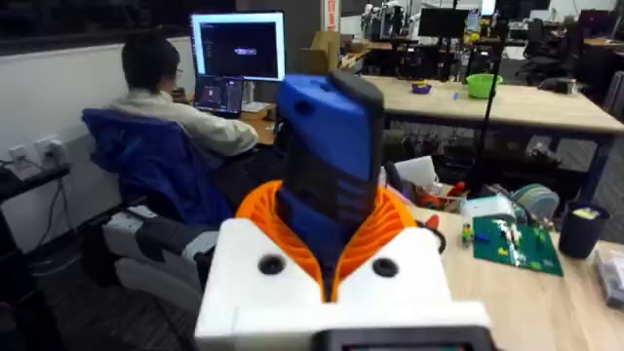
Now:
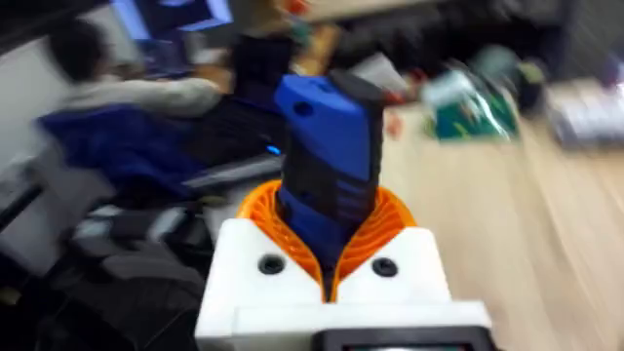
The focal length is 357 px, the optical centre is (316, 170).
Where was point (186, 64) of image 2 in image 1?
[239, 108]
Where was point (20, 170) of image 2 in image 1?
[41, 151]
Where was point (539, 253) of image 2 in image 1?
out of view
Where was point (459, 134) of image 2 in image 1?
[496, 251]
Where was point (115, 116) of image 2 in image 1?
[158, 130]
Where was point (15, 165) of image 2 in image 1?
[37, 145]
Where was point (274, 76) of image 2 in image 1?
hidden
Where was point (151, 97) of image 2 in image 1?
[197, 124]
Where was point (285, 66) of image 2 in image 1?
hidden
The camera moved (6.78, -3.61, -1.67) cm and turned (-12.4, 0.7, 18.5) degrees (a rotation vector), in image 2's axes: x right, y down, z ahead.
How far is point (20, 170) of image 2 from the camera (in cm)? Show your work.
In image 1: (41, 151)
Lens distortion: small
Without the rotation = (41, 151) rotated by (12.4, -0.7, -18.5) degrees = (28, 165)
Disparity in x = 28 - 20 = 8 px, too small to triangulate
Depth ≈ 204.6 cm
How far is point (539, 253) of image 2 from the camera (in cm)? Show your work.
In image 1: out of view, so can't triangulate
Depth ≈ 51.6 cm
